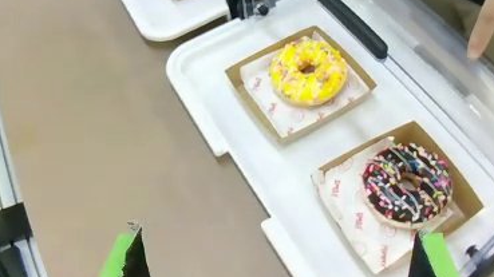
(1) Determine the physical width of the yellow donut located at (307, 70). Roughly is fine. Reply in plain English.
Solution: It's about 0.09 meters across.
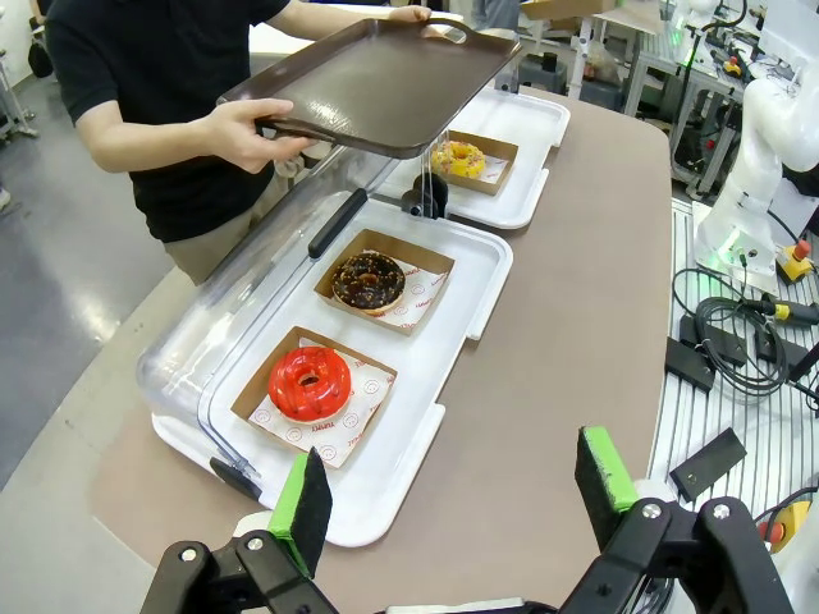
(2) Determine the physical width of the red donut located at (309, 389). Roughly is fine. Reply in plain English.
Solution: It's about 0.09 meters across.
